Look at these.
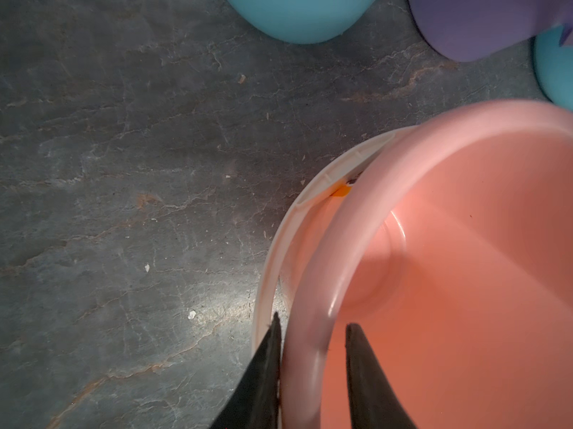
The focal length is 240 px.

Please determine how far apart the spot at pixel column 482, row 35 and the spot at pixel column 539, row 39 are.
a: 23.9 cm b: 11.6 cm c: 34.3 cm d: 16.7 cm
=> d: 16.7 cm
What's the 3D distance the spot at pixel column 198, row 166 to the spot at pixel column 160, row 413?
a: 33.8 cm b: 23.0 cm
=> b: 23.0 cm
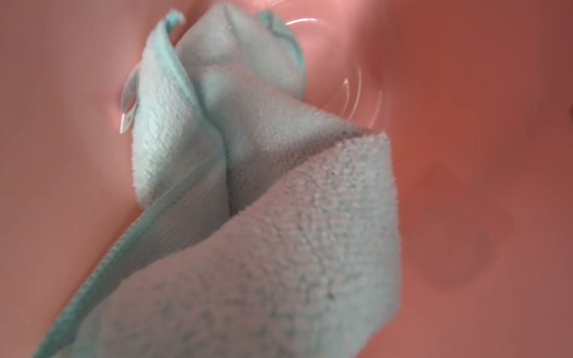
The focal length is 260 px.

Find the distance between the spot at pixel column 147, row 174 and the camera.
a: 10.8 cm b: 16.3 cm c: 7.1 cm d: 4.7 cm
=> a: 10.8 cm
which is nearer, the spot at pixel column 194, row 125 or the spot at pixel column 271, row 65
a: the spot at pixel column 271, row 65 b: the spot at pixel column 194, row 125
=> b: the spot at pixel column 194, row 125
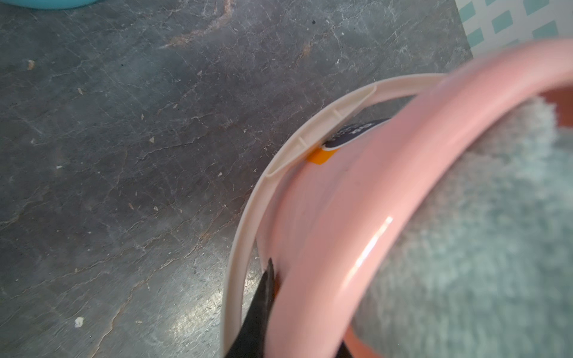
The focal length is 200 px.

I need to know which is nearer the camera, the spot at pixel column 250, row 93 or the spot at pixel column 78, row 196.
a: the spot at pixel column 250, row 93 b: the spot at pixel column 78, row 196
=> b: the spot at pixel column 78, row 196
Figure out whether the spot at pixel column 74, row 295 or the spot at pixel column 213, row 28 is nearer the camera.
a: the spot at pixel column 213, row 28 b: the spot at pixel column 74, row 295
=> b: the spot at pixel column 74, row 295
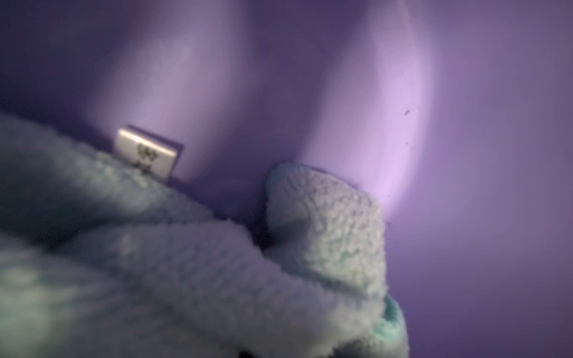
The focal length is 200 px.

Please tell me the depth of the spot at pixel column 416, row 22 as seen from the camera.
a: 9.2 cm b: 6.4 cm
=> b: 6.4 cm
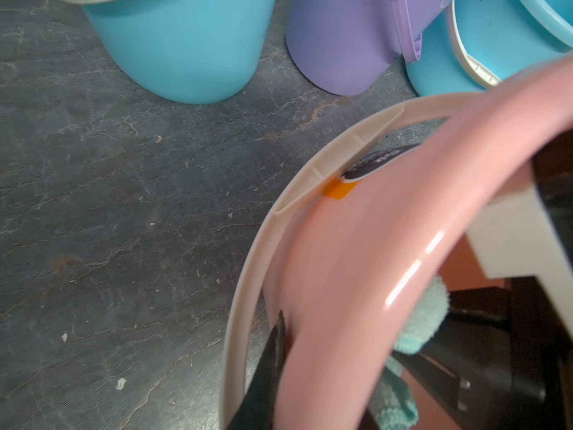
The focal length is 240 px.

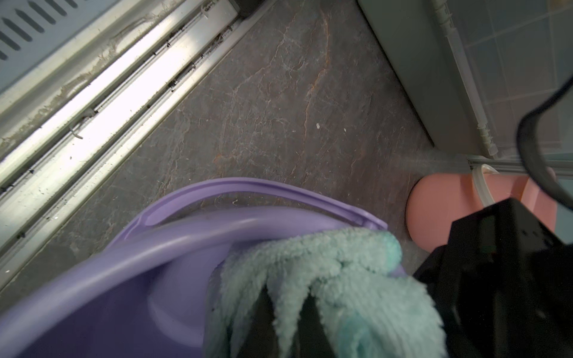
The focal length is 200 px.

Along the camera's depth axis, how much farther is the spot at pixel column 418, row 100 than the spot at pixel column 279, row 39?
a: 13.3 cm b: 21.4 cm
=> a: 13.3 cm
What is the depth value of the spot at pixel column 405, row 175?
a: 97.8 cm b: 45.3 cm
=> b: 45.3 cm
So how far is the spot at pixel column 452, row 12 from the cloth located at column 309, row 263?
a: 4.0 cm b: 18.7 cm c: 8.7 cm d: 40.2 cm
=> d: 40.2 cm
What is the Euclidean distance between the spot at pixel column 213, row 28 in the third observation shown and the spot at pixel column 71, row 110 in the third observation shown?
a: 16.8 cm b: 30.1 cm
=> a: 16.8 cm
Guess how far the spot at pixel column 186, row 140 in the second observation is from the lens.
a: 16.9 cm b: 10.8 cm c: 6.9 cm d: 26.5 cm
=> b: 10.8 cm
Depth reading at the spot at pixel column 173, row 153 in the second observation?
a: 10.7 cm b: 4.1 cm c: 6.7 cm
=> a: 10.7 cm
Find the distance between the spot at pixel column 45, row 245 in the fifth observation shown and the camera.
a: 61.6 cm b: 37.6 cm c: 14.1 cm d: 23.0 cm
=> d: 23.0 cm
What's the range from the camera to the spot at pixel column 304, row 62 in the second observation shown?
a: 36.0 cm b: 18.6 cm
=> b: 18.6 cm
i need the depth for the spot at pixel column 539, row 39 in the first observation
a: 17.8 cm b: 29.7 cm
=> b: 29.7 cm
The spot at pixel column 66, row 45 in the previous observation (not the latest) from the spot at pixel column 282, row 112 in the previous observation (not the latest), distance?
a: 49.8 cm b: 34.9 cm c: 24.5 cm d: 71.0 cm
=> c: 24.5 cm
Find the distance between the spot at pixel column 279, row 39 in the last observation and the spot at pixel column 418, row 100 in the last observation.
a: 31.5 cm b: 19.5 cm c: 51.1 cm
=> a: 31.5 cm
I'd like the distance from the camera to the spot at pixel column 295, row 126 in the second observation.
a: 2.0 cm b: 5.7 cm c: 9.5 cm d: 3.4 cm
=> c: 9.5 cm
